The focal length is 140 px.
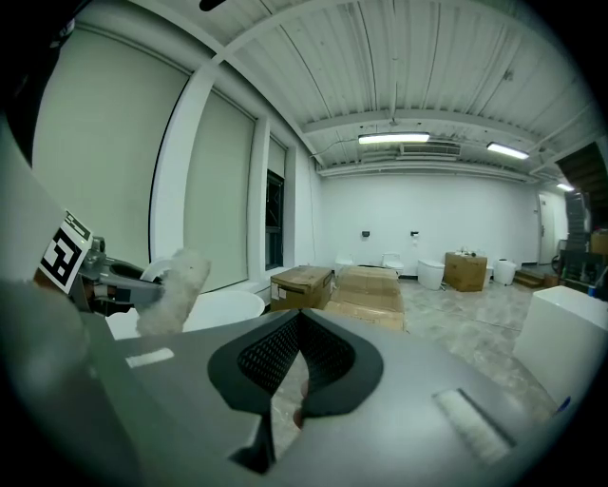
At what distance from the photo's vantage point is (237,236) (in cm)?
148.8

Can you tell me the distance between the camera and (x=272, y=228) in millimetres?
2246

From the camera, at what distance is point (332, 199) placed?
3.346m

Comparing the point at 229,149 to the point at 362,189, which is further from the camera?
the point at 362,189

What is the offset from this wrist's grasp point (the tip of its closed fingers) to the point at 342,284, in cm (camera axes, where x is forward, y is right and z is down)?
(105.4, 35.9, 31.2)

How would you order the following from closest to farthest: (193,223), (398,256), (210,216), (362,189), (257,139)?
(193,223) < (210,216) < (257,139) < (398,256) < (362,189)

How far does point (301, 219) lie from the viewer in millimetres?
2493

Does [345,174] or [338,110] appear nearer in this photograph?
[338,110]

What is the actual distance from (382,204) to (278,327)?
11.342 feet

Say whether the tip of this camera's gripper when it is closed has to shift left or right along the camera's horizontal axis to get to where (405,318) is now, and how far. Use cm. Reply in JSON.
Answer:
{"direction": "right", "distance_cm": 68.5}

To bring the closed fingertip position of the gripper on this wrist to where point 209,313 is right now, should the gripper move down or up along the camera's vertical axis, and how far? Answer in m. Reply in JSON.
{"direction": "down", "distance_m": 0.436}

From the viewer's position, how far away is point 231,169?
1.359 meters

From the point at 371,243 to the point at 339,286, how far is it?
2279 millimetres

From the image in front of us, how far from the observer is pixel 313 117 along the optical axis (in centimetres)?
186.8

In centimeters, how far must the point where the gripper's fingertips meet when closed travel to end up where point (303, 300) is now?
124.3

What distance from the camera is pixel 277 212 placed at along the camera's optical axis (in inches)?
93.17

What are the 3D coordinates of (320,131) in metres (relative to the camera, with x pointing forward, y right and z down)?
(1.965, 0.318, -1.754)

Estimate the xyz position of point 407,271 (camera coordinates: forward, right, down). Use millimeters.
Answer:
(2705, 2329, 657)

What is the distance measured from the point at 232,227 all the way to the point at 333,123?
6.917 ft

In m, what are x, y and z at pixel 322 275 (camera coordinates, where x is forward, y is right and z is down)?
(1.552, 0.240, 0.372)

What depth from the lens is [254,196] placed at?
157.1 cm

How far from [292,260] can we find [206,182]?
5.367 feet

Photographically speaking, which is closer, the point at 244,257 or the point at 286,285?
the point at 286,285

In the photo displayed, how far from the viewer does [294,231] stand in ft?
7.565

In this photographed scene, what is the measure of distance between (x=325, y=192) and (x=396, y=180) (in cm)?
167.9

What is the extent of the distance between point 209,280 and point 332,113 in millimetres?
2737

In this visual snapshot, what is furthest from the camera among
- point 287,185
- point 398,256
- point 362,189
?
point 362,189
